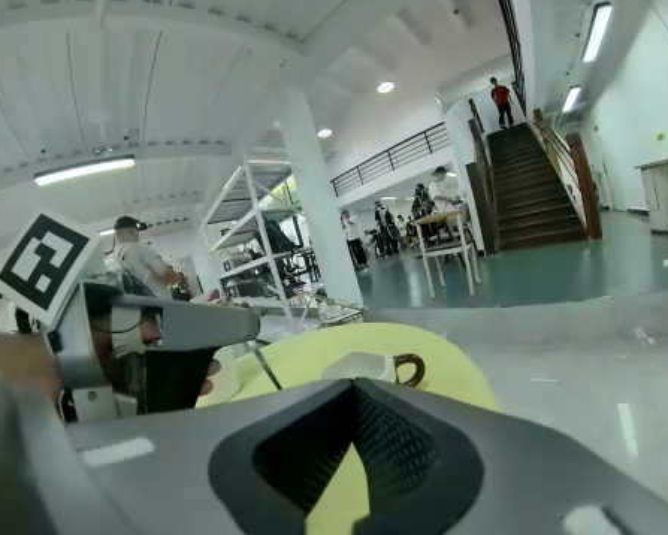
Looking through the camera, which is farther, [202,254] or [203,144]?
[202,254]

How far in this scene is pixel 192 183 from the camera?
376.8cm

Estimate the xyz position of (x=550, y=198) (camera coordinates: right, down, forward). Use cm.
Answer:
(296.4, -97.8, 224.2)

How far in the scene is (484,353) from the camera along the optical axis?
1.25 m

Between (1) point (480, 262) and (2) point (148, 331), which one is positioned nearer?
(2) point (148, 331)

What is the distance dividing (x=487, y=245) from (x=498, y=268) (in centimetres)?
73.6

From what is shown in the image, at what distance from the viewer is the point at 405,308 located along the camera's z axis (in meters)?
1.83

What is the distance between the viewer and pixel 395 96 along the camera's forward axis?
5.40m

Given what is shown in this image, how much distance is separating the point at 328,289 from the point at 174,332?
200.5 cm

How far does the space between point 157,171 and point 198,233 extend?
2603 mm

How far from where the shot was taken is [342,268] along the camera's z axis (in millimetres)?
2102

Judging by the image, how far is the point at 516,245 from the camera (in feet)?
7.71

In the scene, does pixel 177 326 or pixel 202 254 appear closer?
pixel 177 326

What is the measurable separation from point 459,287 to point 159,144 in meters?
3.86

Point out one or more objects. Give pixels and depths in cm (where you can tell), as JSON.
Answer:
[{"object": "spoon", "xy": [265, 366]}, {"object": "cup", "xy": [375, 368], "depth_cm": 25.4}]

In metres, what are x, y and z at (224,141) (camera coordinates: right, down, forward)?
(-1.581, -1.792, 2.846)

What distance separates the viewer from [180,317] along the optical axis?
0.13 meters

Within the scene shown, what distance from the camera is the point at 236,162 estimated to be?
2.99 m
